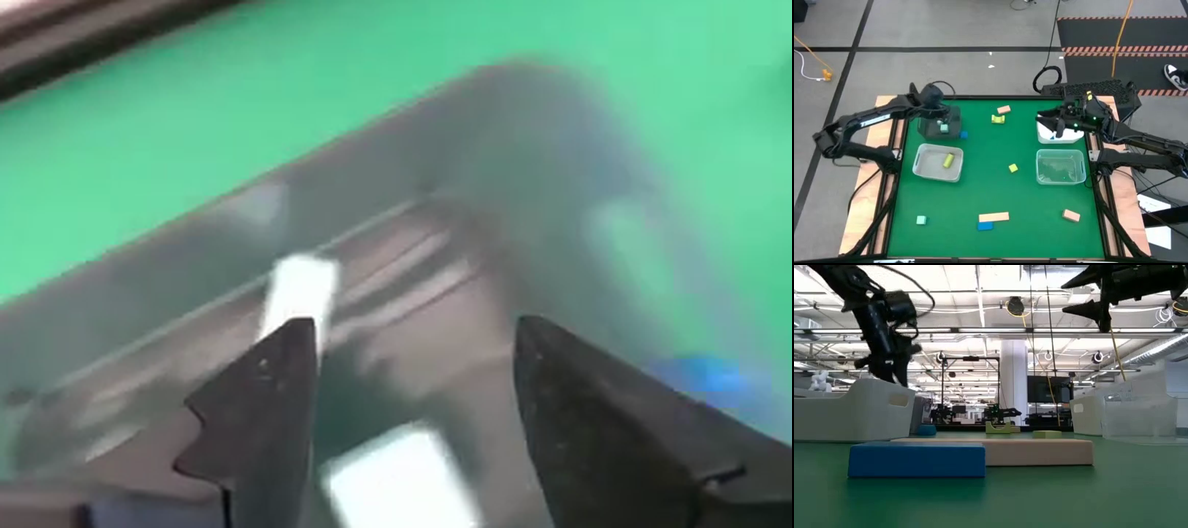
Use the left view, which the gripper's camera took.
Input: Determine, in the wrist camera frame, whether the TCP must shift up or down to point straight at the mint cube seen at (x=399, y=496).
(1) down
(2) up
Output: 1
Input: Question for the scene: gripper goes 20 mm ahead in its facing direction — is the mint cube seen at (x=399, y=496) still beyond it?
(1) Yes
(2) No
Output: 1
